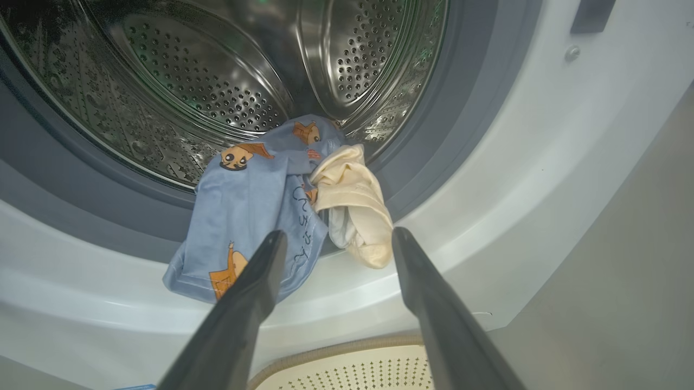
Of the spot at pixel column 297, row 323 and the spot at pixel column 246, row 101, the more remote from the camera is the spot at pixel column 246, row 101.
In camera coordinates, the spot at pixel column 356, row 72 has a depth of forty-nine centimetres.
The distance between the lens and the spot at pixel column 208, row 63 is forty-three centimetres.
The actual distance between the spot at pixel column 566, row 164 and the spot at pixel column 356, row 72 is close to thirty-nine centimetres.
